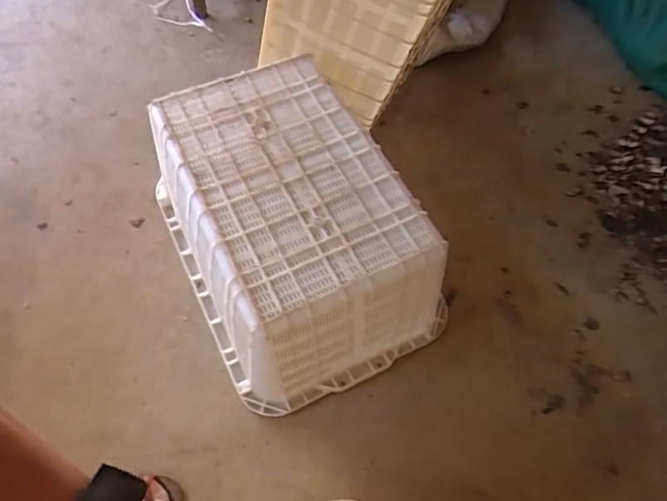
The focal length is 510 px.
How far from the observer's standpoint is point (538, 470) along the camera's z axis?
3.019 ft

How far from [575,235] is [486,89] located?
0.472 m

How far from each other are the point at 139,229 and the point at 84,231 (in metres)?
0.119

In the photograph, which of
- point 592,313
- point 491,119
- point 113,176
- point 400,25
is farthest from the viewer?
point 491,119

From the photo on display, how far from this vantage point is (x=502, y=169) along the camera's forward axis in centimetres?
122.9

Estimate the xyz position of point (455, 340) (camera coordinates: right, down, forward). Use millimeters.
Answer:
(246, 181, 1024)

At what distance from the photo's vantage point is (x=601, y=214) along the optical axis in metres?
1.176

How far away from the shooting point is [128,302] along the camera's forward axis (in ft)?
3.443

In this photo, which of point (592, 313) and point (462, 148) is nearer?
point (592, 313)

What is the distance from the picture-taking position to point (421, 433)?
965 millimetres

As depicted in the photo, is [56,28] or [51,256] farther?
[56,28]

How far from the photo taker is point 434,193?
1.233 m

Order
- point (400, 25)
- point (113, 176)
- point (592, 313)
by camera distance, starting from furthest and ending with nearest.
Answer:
point (113, 176) → point (592, 313) → point (400, 25)

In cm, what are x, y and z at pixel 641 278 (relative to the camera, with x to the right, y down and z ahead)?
(66.3, 6.0, 109.7)

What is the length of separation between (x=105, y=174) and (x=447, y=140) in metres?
0.831

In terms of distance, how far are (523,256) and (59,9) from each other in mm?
1425

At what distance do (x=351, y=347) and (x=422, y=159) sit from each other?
587mm

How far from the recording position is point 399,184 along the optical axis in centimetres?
87.3

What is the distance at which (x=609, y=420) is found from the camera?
0.964 m

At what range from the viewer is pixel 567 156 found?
1262 millimetres

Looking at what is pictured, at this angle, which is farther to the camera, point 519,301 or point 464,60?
point 464,60

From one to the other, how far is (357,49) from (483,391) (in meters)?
0.715

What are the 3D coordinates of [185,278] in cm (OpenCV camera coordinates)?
(-30.9, 5.8, 106.3)
